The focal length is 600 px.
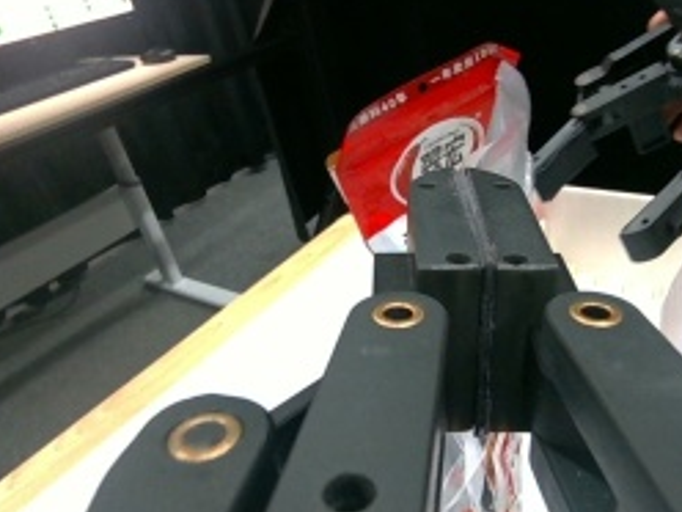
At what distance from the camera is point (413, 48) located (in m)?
1.300

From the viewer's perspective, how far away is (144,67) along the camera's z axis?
154.6cm

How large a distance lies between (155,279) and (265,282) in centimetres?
155.1

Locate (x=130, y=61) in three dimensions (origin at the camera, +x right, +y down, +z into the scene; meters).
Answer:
(-0.526, -0.494, 1.589)

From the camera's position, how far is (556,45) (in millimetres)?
1030

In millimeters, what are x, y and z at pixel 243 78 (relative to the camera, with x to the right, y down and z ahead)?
(-415, -776, 2673)

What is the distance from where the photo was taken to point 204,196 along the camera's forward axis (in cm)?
269.1

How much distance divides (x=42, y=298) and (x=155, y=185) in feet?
1.905

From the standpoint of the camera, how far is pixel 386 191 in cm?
43.5

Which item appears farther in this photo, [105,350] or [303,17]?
[105,350]

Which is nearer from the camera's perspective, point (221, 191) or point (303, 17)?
point (303, 17)

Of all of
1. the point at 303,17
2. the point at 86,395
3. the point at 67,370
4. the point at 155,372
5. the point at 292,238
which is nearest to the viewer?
the point at 155,372

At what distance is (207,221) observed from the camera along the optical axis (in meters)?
2.506

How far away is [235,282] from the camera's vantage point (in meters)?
2.024

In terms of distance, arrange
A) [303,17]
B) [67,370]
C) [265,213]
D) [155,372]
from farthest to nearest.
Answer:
[265,213], [67,370], [303,17], [155,372]

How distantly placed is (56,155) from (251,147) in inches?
34.05

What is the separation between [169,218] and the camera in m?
2.554

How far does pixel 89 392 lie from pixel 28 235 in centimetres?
46.2

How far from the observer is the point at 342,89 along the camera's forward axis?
148.6 centimetres

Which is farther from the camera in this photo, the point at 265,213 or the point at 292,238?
the point at 265,213

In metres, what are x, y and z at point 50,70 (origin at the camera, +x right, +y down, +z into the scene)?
(-0.886, -0.576, 1.966)

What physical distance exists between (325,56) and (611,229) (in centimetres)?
109.3

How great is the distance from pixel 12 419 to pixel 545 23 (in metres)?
1.640
